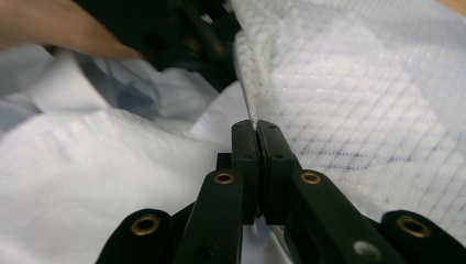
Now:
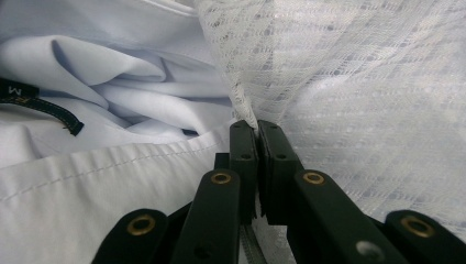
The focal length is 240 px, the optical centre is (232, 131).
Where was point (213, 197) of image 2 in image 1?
on the gripper
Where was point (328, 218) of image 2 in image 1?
on the gripper
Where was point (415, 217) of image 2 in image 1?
on the gripper
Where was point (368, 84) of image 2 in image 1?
[387, 128]
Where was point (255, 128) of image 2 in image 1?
on the gripper
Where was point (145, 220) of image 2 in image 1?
on the gripper
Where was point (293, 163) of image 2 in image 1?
on the gripper
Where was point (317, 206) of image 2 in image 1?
on the gripper
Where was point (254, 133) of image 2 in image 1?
on the gripper
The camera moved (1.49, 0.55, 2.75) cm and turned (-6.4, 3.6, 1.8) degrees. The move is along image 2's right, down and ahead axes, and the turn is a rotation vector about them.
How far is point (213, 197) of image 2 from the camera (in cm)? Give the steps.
In image 1: it moves with the camera, so can't triangulate
Estimated depth ≈ 6.1 cm
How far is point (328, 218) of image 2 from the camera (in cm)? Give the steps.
In image 1: it moves with the camera, so can't triangulate
Estimated depth ≈ 5.3 cm
